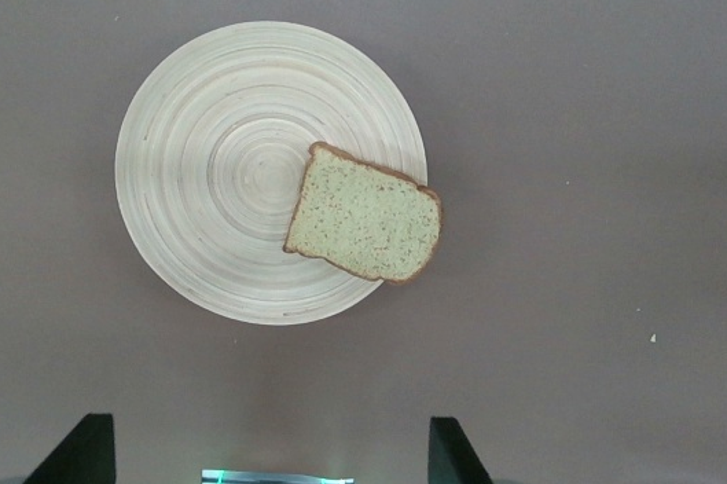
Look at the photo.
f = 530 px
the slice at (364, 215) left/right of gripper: right
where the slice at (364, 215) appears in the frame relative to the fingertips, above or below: above
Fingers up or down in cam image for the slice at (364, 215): up
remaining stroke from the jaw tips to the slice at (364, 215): 352 mm
